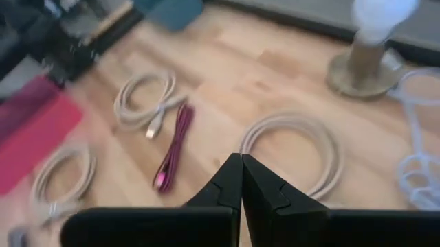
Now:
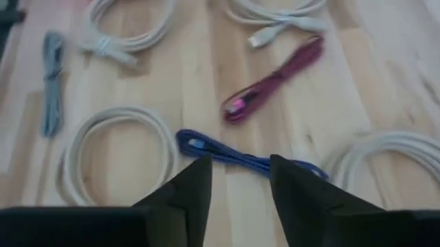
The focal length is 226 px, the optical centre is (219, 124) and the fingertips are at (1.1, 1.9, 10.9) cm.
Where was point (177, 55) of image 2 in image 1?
[109, 178]
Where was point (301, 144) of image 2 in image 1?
[215, 169]
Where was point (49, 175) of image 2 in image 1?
out of view
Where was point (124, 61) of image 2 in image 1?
[75, 208]
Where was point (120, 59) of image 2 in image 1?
[71, 208]
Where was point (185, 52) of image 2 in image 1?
[113, 172]
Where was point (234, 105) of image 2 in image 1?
[159, 179]
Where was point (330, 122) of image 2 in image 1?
[222, 143]
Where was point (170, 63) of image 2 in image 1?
[107, 185]
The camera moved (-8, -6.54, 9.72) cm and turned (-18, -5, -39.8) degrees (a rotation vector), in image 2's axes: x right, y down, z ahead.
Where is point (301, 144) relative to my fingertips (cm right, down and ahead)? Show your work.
Same point in image 1: (215, 169)
Lens distortion: small
Without the rotation = (215, 169) rotated by (18, 5, 39.8) degrees = (229, 97)
Parallax in x = 229 − 301 = -72 px
Pixels from centre = 229 − 219 = 10 px
Depth = (focal length × move right − pixels from centre × move ahead) / parallax = (226 × (-8) − 10 × 9.72) / (-72) = (-1808 − 97.2) / (-72) = -1905.2 / (-72) = 26.5 cm
Right of the camera = (x − centre x) × depth / focal length = (301 − 219) × 26.5 / 226 = 9.6 cm
Down from the camera = (y − centre y) × depth / focal length = (144 − 124) × 26.5 / 226 = 2.3 cm
From the fingertips = (right, down, depth) − fingertips = (9.6, 2.3, 26.5) − (1.1, 1.9, 10.9) = (8.5, 0.4, 15.6) cm
Between the fingers? no
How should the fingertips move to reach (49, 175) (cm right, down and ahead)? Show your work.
Same point in image 1: out of view, so can't triangulate
Estimated depth ≈ 26.5 cm
Right of the camera ≈ -20.2 cm
Down from the camera ≈ 6.2 cm
From the fingertips = (right, down, depth) − fingertips = (-20.2, 6.2, 26.5) − (1.1, 1.9, 10.9) = (-21.3, 4.3, 15.6) cm
Between the fingers? no
